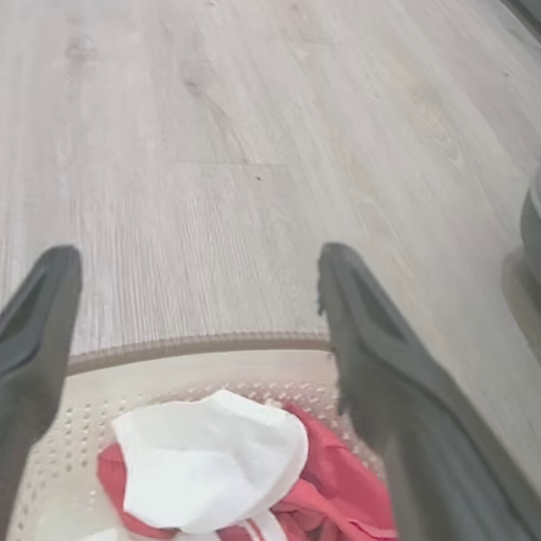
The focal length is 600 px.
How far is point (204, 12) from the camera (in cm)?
104.0
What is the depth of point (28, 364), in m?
0.09
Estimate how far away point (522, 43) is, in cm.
122.1
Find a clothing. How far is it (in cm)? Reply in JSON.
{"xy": [246, 513], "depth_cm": 40.5}
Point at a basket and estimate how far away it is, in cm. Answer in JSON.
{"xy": [183, 352], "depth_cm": 41.5}
